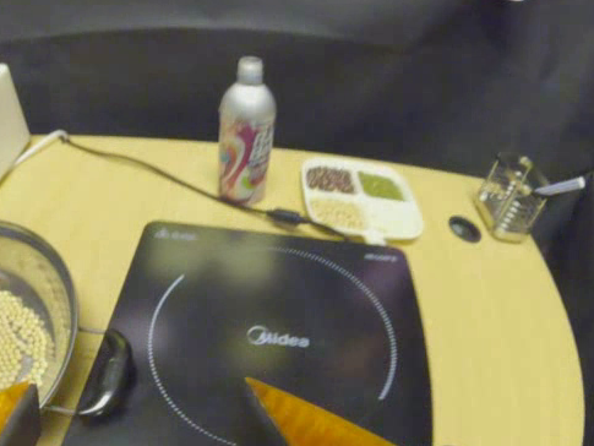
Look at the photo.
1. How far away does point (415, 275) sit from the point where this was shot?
45.9 centimeters
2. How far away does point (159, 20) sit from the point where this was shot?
55.0 centimeters
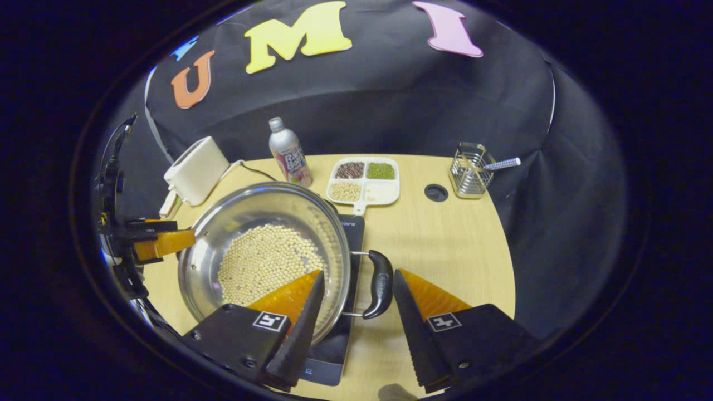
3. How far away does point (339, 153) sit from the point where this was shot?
60.5 centimeters
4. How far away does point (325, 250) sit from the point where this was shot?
22.9 centimeters
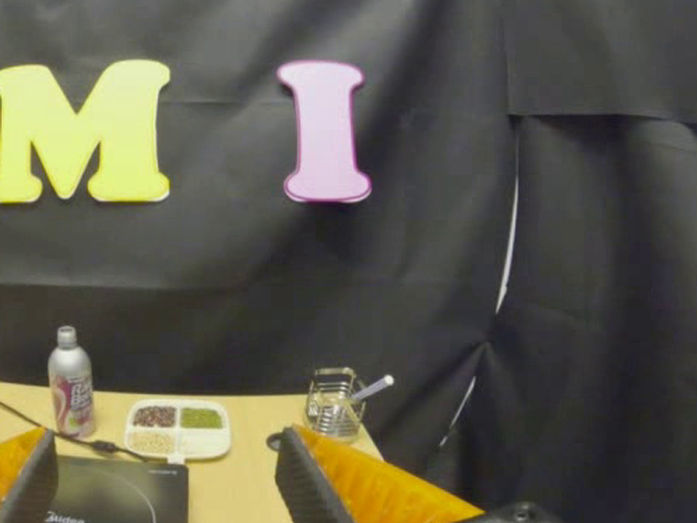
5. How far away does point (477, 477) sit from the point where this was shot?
96.0 centimeters
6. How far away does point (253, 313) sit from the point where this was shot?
84.7 centimeters
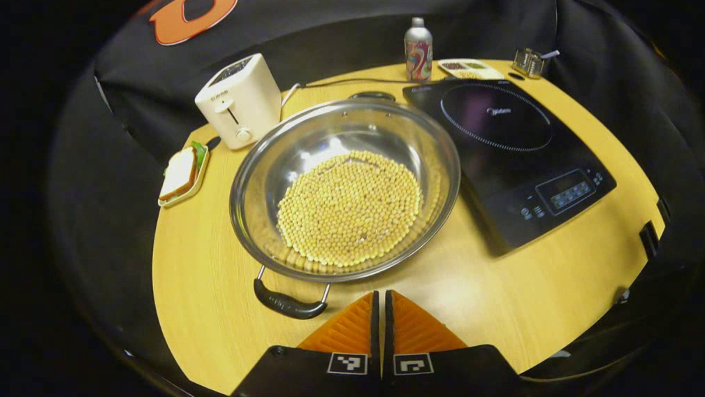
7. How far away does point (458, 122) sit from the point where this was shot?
26.6 centimeters
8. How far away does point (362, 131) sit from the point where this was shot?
30.8 centimeters
